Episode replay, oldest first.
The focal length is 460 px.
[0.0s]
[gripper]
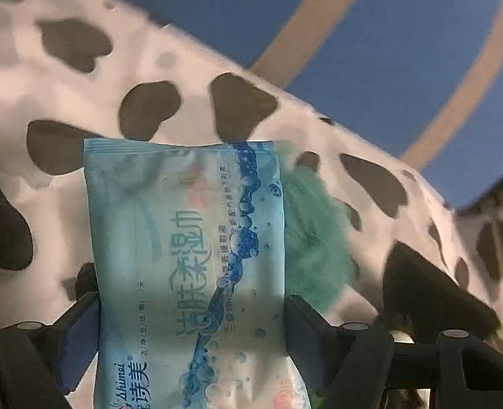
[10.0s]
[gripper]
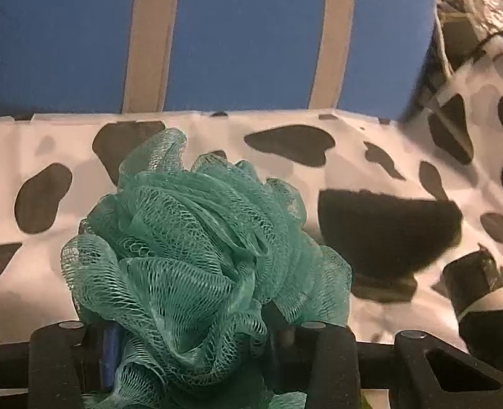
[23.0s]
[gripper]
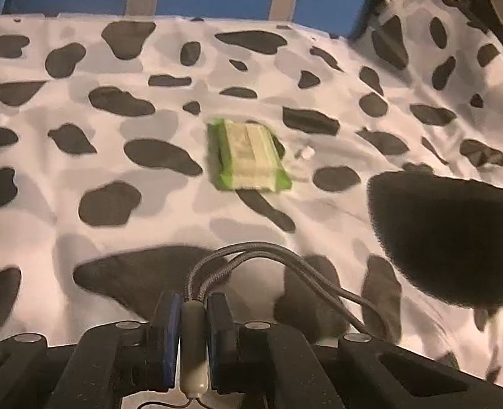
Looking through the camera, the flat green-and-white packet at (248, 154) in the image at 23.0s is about 41.6 centimeters away.
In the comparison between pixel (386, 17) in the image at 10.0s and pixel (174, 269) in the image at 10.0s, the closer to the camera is pixel (174, 269) in the image at 10.0s.
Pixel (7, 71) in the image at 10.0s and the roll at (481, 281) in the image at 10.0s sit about 44.2 centimeters from each other.
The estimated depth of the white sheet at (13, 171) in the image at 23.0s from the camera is 33.3 centimeters.
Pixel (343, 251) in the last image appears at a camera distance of 38.0 centimeters.
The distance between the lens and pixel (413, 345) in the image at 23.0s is 34.4 centimeters.
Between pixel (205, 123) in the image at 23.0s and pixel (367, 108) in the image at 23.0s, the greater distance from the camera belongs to pixel (367, 108) in the image at 23.0s.
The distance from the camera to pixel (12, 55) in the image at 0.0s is 26.3 centimeters.
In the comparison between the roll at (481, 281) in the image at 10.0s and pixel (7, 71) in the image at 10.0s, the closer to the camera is the roll at (481, 281) in the image at 10.0s.
